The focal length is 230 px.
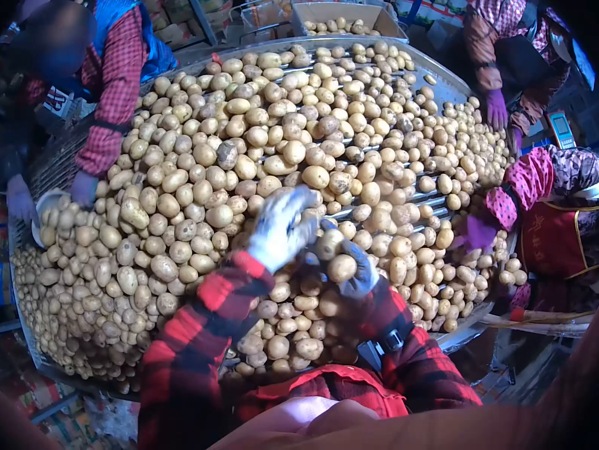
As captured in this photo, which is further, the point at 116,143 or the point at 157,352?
the point at 116,143

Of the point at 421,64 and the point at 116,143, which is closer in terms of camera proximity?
the point at 116,143

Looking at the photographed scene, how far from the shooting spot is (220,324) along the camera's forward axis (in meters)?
0.327

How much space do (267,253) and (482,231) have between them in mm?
506

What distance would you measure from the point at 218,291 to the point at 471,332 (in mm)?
719

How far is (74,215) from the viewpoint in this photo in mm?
366

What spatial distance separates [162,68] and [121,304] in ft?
2.689

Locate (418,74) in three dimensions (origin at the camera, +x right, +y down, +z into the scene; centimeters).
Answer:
(43.9, -53.7, 61.3)

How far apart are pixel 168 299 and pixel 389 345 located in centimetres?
46.3

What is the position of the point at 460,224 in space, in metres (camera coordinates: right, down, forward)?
(0.439, -0.005, 0.514)

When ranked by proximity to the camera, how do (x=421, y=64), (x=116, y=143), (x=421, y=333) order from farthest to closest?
(x=421, y=64) → (x=116, y=143) → (x=421, y=333)

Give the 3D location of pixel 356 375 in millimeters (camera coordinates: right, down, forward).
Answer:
(79, 192, 245)

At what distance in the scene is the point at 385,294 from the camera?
0.387 metres

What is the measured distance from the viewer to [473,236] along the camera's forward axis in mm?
443

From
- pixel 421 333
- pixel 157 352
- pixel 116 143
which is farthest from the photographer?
pixel 116 143

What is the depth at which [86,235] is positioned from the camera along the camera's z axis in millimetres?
391

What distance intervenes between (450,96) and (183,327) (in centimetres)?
104.9

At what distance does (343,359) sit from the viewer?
1.453ft

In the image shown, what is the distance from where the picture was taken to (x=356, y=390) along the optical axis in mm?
224

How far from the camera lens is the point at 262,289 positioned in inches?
13.30

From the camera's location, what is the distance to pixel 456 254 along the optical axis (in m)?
0.531

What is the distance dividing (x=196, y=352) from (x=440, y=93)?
1026 mm

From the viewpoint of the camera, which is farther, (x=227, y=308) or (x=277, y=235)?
(x=277, y=235)
